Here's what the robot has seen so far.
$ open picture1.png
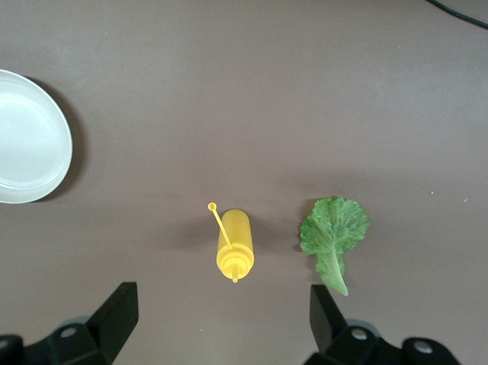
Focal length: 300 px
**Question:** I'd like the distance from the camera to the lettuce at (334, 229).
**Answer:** About 49.5 centimetres

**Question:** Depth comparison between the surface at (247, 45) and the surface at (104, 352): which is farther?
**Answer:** The surface at (247, 45)

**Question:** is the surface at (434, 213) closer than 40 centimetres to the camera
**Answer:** No

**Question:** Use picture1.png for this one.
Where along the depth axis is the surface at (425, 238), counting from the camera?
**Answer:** About 53.0 centimetres

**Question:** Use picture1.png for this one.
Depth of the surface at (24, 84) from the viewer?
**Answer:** About 42.2 centimetres

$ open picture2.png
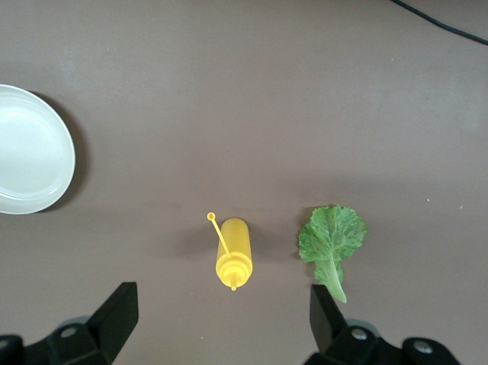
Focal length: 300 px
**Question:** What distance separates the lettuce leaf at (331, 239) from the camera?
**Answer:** About 50.3 centimetres

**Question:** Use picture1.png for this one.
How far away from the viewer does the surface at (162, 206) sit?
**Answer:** About 49.3 centimetres

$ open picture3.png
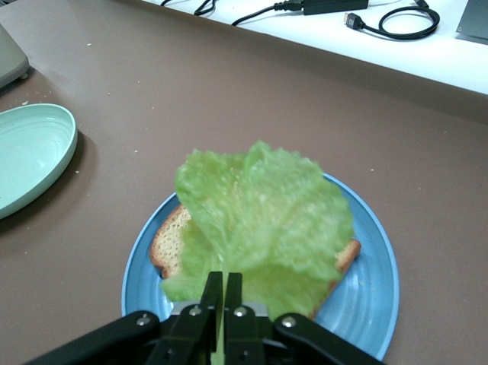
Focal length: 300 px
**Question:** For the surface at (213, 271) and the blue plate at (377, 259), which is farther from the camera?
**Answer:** The blue plate at (377, 259)

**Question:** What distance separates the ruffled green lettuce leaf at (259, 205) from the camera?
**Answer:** About 17.8 centimetres

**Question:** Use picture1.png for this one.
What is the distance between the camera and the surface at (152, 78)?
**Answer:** About 44.3 centimetres

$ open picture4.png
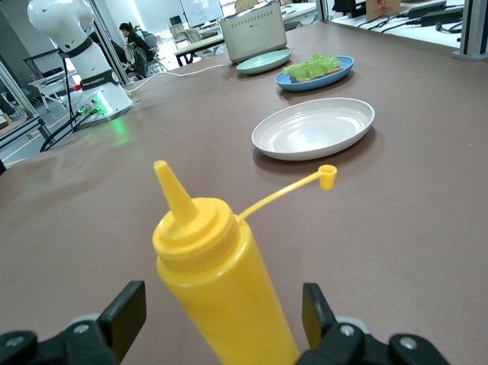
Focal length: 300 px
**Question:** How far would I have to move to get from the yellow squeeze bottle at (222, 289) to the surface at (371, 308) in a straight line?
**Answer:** About 15.8 centimetres

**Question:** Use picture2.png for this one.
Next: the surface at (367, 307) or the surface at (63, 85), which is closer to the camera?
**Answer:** The surface at (63, 85)

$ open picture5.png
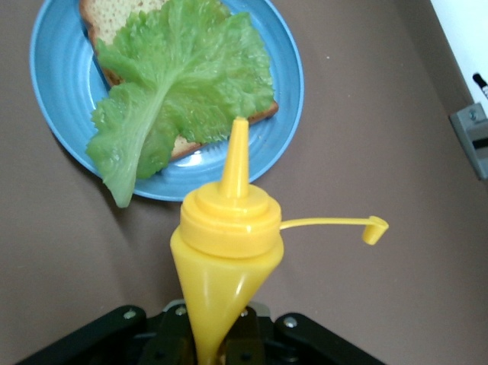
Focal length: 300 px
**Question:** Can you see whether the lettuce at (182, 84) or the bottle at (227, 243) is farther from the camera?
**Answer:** The lettuce

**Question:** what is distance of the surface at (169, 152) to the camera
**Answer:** About 20.3 centimetres

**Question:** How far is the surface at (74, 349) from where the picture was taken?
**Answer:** About 9.5 centimetres

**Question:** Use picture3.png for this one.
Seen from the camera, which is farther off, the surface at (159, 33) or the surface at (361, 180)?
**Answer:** The surface at (159, 33)

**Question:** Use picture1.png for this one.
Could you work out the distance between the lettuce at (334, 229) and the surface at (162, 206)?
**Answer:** About 29.2 centimetres

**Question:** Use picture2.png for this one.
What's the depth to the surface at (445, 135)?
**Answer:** About 49.3 centimetres

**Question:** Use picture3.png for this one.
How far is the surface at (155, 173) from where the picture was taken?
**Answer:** About 32.0 centimetres

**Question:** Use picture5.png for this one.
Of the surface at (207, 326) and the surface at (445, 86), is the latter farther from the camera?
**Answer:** Yes

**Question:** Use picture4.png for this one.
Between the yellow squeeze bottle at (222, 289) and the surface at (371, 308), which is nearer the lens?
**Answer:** The yellow squeeze bottle at (222, 289)

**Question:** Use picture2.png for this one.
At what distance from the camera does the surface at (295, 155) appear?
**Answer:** About 48.9 centimetres

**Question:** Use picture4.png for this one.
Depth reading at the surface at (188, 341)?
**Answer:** About 24.8 centimetres

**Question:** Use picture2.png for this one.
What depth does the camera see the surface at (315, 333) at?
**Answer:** About 13.6 centimetres

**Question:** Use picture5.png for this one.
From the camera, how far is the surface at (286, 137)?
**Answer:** About 23.7 centimetres

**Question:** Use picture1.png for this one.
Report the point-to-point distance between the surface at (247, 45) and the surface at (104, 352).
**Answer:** About 42.8 centimetres

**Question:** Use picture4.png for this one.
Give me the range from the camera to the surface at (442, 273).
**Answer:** About 23.3 centimetres

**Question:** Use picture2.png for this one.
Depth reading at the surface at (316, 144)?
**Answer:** About 48.7 centimetres

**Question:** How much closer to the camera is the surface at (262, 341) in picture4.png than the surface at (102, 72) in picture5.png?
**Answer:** 7.1 centimetres

